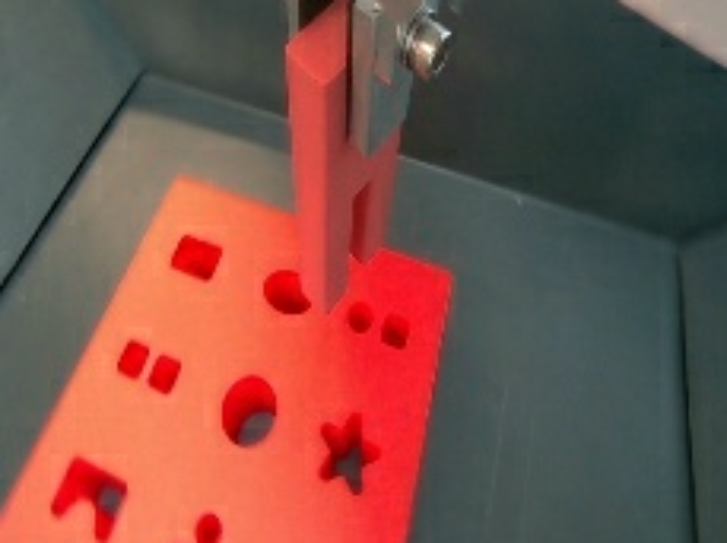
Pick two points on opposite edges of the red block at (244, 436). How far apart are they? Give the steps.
Actual size ~ 22.6 cm
Opposite edges: (75, 377), (410, 495)
Size in the image = sqrt((410 - 75)**2 + (495 - 377)**2) = 355 px
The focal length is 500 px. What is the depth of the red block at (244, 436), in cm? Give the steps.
Depth = focal length * actual size / size in the image = 500 * 22.6 / 355 = 31.8 cm
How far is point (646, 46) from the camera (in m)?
0.350
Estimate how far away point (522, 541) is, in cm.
31.8
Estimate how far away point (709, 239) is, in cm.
39.0
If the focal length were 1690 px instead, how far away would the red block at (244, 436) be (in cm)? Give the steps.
Depth = focal length * actual size / size in the image = 1690 * 22.6 / 355 = 107.6 cm
